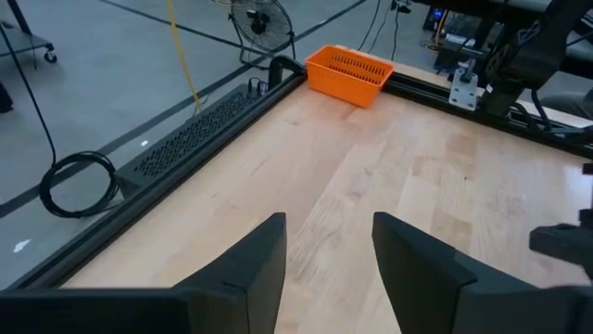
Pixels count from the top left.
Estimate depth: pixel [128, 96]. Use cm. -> 200.2 centimetres.
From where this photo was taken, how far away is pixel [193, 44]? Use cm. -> 275.3 centimetres.
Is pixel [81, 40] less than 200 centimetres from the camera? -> No.
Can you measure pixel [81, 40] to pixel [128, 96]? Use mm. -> 1079 millimetres.
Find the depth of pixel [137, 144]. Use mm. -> 1671 millimetres.
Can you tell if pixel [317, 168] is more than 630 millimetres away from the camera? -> No.
